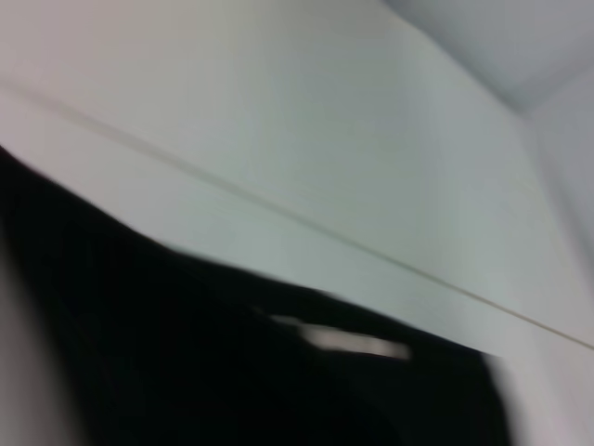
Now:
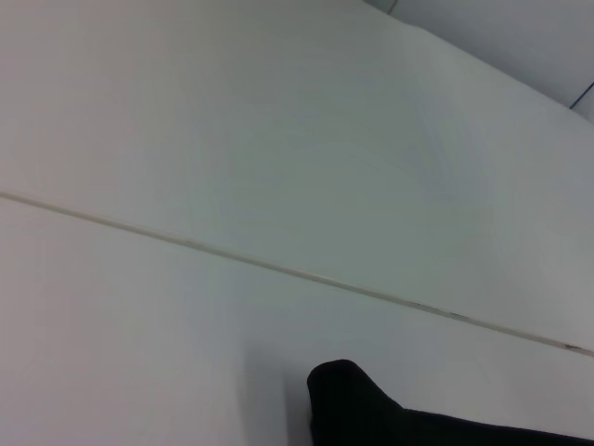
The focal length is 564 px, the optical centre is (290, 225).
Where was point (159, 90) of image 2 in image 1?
[225, 85]
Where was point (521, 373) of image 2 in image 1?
[428, 303]
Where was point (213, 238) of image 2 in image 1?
[272, 207]
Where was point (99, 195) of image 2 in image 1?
[213, 175]
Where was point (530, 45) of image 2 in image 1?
[454, 36]
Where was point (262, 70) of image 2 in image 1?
[279, 62]
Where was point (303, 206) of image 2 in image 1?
[314, 184]
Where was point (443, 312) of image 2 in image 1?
[390, 262]
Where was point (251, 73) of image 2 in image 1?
[274, 66]
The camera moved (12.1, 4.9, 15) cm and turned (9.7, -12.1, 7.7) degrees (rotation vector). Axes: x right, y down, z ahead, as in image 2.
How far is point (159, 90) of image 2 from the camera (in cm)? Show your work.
Match in image 1: (225, 85)
Lens distortion: small
Without the rotation = (225, 85) rotated by (-9.7, 12.1, -7.7) degrees = (333, 185)
Disparity in x = 333 − 159 = 174 px
Pixels from centre = 333 − 290 = 43 px
Depth = (focal length × move right − pixels from centre × move ahead) ÷ disparity = (564 × 12.1 − 43 × 15) ÷ 174 = (6824.4 − 645) ÷ 174 = 6179.4 ÷ 174 = 35.5 cm
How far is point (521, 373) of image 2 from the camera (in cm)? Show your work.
Match in image 1: (428, 303)
Lens distortion: small
Without the rotation = (428, 303) rotated by (-9.7, 12.1, -7.7) degrees = (589, 384)
Disparity in x = 589 − 521 = 68 px
Pixels from centre = 589 − 290 = 299 px
Depth = (focal length × move right − pixels from centre × move ahead) ÷ disparity = (564 × 12.1 − 299 × 15) ÷ 68 = (6824.4 − 4485) ÷ 68 = 2339.4 ÷ 68 = 34.4 cm
